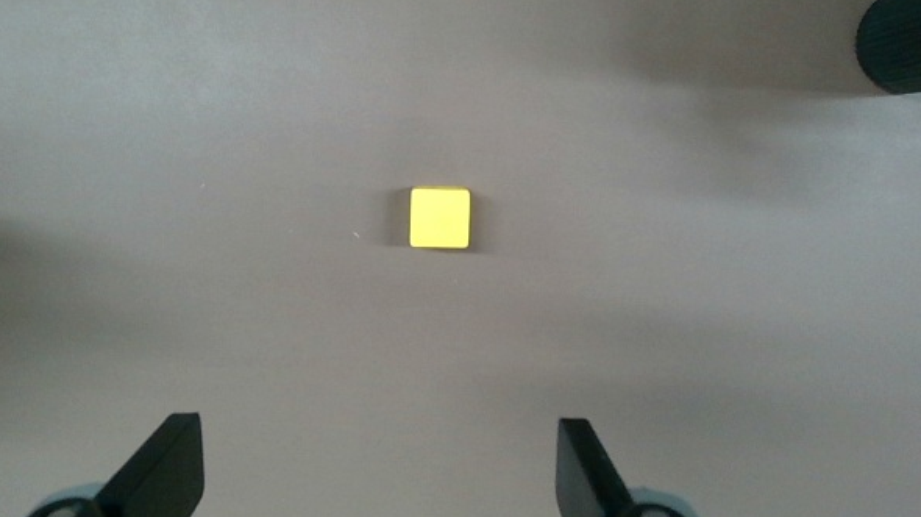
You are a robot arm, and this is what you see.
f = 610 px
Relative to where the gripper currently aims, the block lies 2.7cm to the right and 2.2cm up.
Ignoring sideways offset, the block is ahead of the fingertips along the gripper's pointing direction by 35.3cm.
